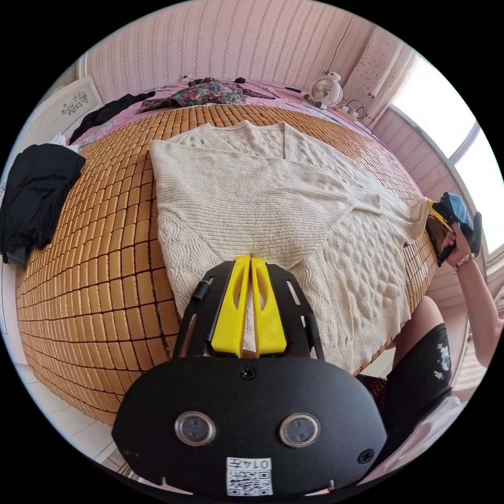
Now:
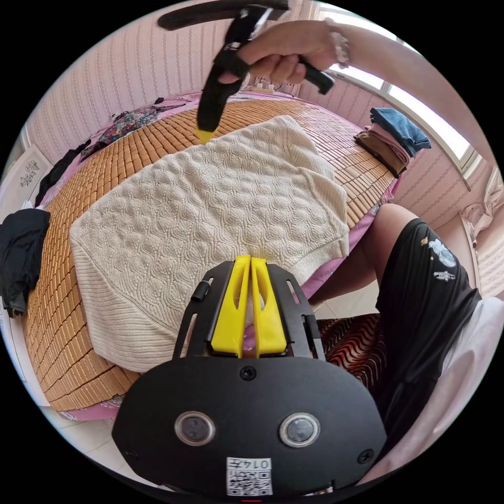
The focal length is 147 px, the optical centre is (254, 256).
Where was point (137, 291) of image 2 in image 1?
hidden
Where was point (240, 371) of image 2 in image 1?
on the gripper
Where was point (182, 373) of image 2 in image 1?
on the gripper
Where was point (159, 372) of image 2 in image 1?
on the gripper
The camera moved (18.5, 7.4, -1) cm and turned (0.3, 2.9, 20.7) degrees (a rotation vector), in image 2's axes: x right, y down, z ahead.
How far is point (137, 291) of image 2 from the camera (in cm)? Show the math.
Match in image 1: hidden, so can't triangulate
Estimated depth ≈ 13.9 cm
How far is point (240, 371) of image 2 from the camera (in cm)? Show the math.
Match in image 1: it moves with the camera, so can't triangulate
Estimated depth ≈ 4.6 cm
